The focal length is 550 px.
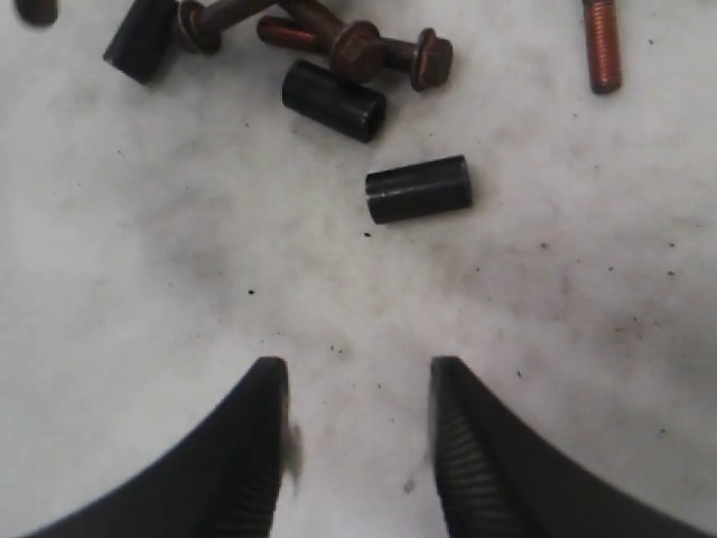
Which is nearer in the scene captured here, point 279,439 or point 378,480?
point 279,439

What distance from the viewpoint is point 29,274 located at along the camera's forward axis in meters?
0.23

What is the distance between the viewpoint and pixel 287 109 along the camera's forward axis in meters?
0.21

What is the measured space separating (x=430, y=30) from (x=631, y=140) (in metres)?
0.07

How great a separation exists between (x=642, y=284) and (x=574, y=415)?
0.05m

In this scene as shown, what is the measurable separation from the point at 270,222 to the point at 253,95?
0.05m

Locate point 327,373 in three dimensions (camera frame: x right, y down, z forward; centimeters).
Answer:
(-1.0, 4.5, 19.4)

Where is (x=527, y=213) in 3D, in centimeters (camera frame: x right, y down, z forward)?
(5.7, -1.1, 18.3)

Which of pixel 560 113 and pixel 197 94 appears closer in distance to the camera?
pixel 560 113

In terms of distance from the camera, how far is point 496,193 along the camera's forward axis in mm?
186

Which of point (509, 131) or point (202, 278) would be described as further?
point (202, 278)

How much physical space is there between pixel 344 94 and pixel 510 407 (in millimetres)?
117

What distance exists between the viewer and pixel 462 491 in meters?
0.09

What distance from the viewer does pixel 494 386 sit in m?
0.18

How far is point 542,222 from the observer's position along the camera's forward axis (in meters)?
0.18

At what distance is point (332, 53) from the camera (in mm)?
182

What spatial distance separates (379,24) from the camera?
20.0cm

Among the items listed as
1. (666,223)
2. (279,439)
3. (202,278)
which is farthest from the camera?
(202,278)

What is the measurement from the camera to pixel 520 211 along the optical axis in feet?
0.60

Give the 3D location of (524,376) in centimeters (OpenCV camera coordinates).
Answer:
(5.4, 4.2, 17.9)

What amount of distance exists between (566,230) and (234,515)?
5.59 inches

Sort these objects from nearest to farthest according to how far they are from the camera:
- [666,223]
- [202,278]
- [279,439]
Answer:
[279,439] → [666,223] → [202,278]

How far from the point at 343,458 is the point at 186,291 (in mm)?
84
